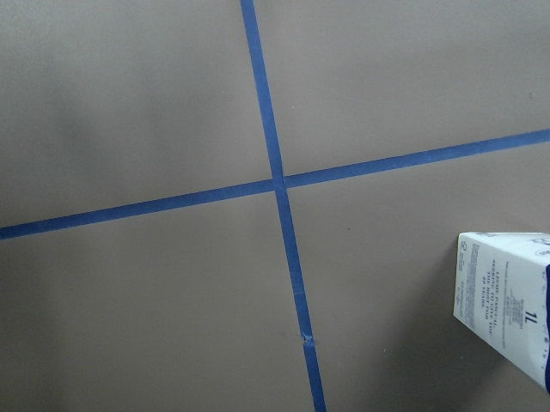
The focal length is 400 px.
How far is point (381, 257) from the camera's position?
0.325 meters

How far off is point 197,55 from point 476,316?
0.941 feet

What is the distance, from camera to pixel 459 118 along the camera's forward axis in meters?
0.312

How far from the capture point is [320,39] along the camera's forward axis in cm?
30.9

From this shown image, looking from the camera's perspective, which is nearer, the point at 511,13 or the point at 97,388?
the point at 511,13

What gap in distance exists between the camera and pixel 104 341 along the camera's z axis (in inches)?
13.38

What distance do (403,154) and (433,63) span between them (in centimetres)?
7.2

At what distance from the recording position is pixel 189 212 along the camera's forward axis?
1.071 ft

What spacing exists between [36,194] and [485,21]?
38.2 cm

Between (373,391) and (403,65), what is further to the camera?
(373,391)

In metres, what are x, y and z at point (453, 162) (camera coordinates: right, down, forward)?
(0.140, -0.036, 0.316)

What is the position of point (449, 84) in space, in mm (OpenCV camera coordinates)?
(135, -96, 310)

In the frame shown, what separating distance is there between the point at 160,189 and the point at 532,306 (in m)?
0.269

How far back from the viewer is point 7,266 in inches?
13.23

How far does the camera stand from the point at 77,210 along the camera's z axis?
1.080 ft

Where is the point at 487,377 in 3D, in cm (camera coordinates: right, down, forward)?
(17.7, 14.1, 33.3)

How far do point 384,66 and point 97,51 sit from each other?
0.226 metres

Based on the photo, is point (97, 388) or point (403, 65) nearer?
point (403, 65)

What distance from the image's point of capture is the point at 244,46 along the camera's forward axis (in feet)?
1.022

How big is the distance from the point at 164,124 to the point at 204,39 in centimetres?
7.3

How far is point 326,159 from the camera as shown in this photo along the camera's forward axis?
0.319 metres
